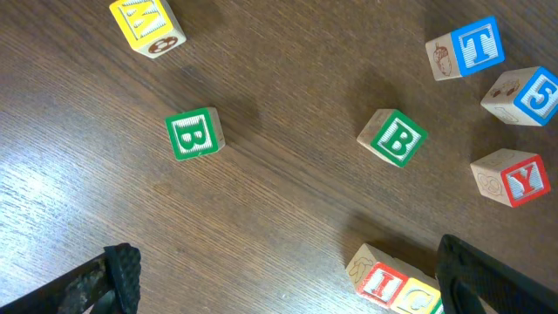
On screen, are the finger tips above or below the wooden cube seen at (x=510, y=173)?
Below.
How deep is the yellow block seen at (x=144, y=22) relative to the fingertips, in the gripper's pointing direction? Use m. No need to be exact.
0.12
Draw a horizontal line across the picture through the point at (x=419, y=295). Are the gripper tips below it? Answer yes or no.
No.
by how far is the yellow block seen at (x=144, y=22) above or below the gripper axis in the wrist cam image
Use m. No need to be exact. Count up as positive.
+0.07
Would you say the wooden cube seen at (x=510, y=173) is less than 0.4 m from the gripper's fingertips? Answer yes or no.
Yes.
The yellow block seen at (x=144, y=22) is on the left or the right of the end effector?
left
